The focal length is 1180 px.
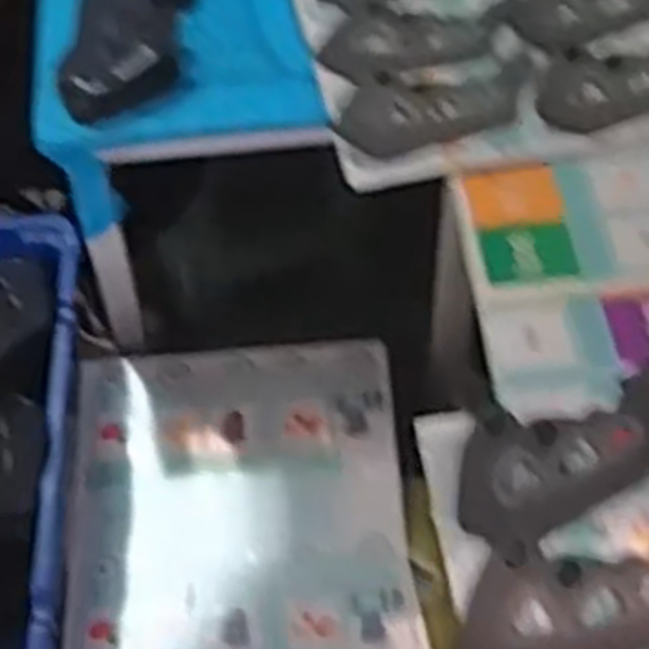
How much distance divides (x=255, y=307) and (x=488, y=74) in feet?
2.911

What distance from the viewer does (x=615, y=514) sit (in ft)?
3.278

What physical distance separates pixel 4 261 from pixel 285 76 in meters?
0.425

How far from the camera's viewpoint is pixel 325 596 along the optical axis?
135.1 cm

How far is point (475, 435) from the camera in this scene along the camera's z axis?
1037mm

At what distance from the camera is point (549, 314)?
43.74 inches

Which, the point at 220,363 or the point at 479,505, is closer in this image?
the point at 479,505

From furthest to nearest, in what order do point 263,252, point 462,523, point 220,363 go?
point 263,252 > point 220,363 > point 462,523

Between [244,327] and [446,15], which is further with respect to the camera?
[244,327]

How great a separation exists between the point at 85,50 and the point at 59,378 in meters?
0.369

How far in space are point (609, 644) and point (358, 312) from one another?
119.2 cm

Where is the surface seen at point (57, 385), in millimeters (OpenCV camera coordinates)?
(-305, 70, 1335)

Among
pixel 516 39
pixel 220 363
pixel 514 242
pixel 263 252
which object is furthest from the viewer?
pixel 263 252

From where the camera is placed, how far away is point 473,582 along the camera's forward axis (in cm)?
95.4

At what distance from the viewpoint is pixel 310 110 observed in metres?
1.261

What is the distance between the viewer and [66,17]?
1.418m

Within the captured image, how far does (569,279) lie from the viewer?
1.142m

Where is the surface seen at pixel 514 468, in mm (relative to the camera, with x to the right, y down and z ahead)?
(157, 121, 1004)

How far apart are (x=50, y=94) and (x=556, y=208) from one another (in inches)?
22.04

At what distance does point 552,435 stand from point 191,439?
0.610 metres

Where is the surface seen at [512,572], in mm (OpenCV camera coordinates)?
(149, 198, 953)

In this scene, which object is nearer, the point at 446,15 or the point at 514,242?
the point at 514,242

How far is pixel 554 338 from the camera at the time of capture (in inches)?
43.06
